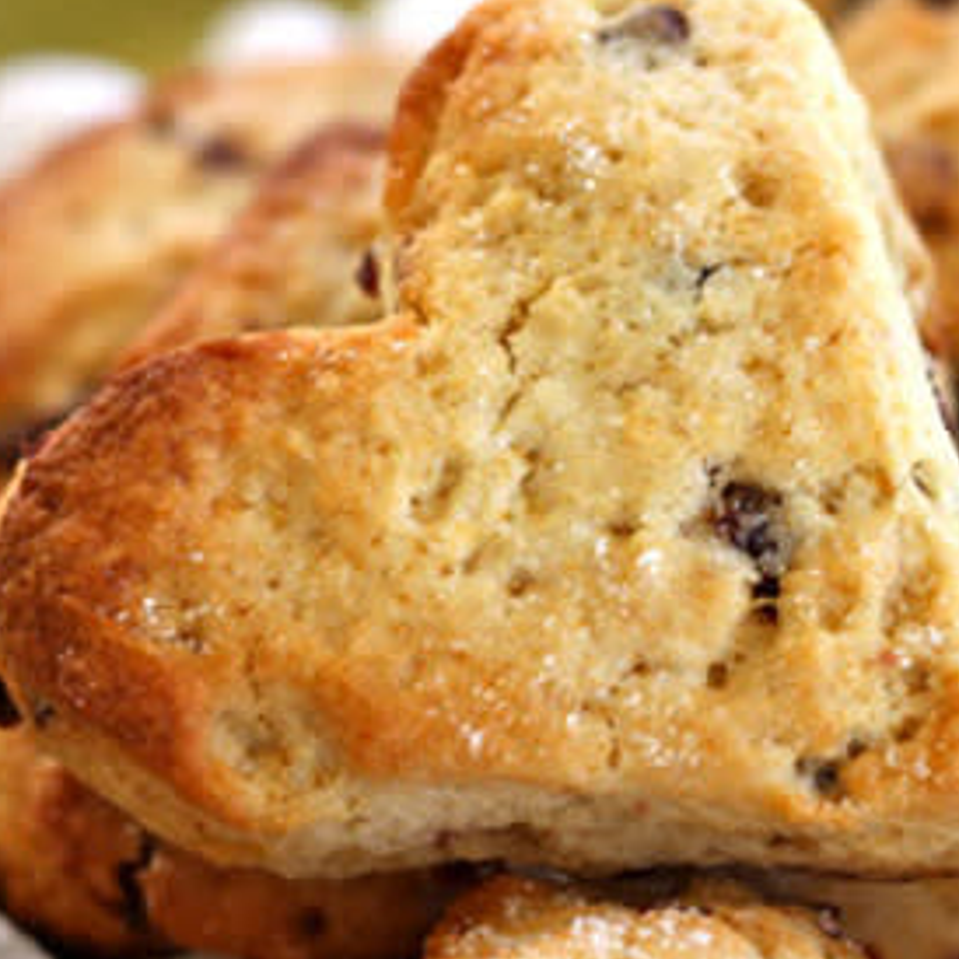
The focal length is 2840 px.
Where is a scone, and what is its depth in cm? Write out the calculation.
Location: (544, 491)
Edge pixels: (82, 775), (911, 260)
Span in pixels = sqrt((911 - 82)**2 + (775 - 260)**2) = 976 px
True span ~ 6.3 cm
Distance = focal length * true span / span in pixels = 2840 * 6.3 / 976 = 18.3 cm
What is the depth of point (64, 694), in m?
0.184
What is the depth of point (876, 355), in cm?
18.5
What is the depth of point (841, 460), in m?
0.183
